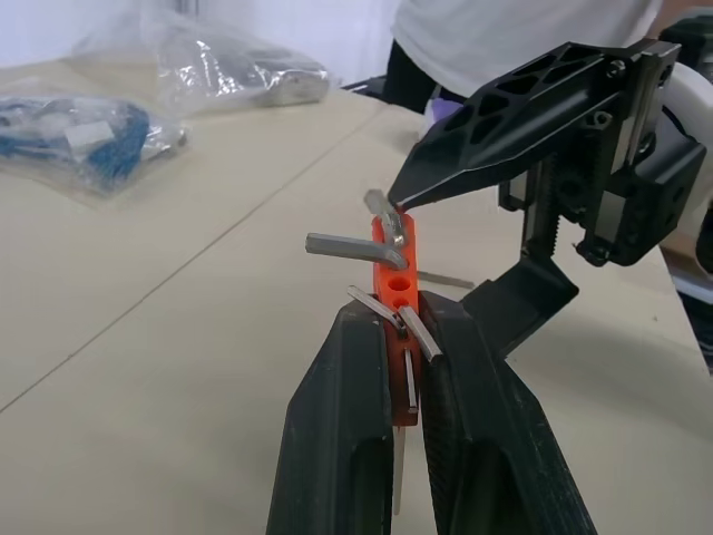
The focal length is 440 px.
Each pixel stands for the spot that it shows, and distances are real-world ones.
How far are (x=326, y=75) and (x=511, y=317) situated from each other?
1.937ft

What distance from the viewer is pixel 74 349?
0.786ft

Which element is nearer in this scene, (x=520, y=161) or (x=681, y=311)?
(x=520, y=161)

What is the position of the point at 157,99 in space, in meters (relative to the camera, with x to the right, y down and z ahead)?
(-0.229, -0.196, 0.503)

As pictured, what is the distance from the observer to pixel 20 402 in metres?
0.211

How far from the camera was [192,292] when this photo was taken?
0.292 meters

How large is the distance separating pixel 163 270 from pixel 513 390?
284 mm

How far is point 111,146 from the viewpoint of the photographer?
369 millimetres

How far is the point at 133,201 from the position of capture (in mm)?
360

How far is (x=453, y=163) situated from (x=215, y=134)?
1.470ft

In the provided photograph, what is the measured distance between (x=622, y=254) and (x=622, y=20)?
2.251 ft

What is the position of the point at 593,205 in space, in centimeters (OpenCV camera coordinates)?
(7.6, -2.1, 14.2)

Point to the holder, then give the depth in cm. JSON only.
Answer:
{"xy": [399, 274], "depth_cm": 9.6}

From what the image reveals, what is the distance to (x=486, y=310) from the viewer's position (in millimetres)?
158

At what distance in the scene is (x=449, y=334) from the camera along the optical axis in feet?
0.250

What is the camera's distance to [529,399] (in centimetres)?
6.6

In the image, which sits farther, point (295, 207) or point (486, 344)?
point (295, 207)

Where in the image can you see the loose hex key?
[440, 281]

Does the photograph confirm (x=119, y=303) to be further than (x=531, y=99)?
Yes
